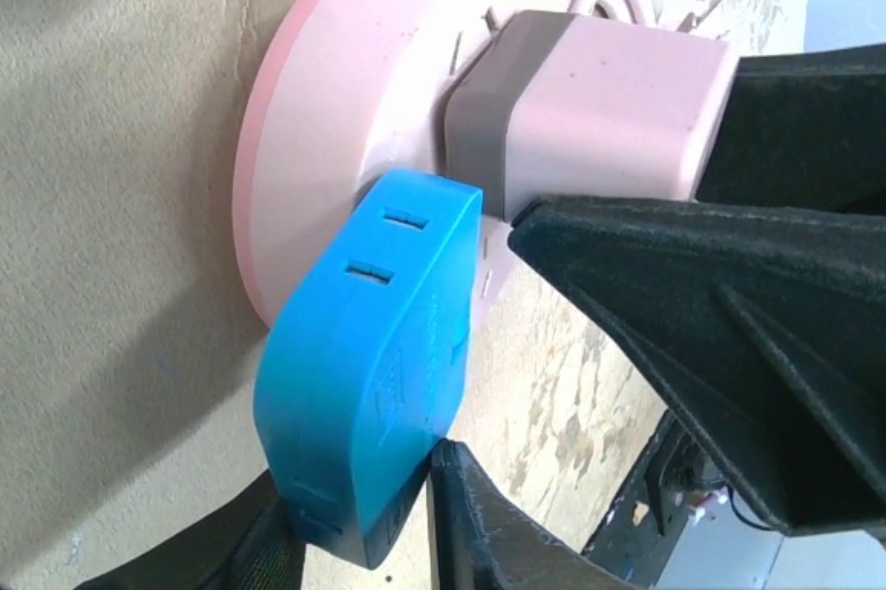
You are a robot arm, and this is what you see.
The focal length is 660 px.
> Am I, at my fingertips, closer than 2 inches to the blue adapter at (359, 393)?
No
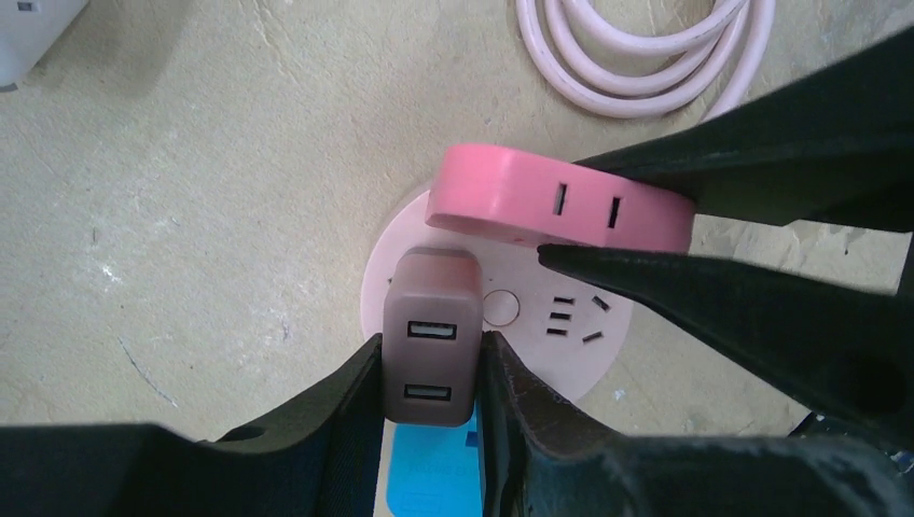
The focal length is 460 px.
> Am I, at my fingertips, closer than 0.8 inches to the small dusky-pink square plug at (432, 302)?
No
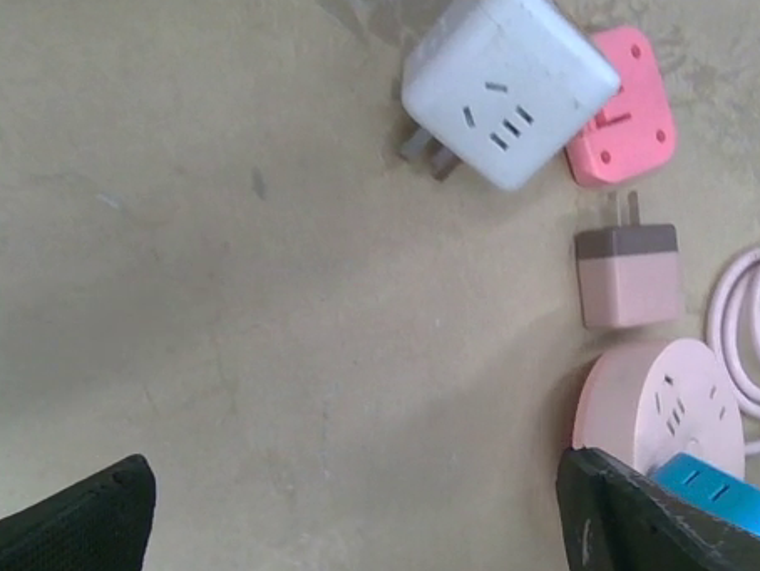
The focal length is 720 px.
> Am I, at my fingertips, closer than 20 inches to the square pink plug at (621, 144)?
Yes
